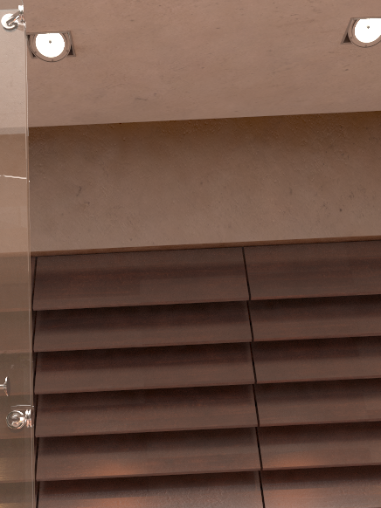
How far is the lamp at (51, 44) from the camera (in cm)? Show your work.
Opposite edges: (28, 48), (73, 45)
True size ≈ 16.2 cm
Size in the image = √((73 − 28)² + (48 − 45)²) = 45 px
Focal length ≈ 770 px
Distance from the camera = focal length × true size ÷ size in the image = 770 × 16.2 ÷ 45 = 277.2 cm
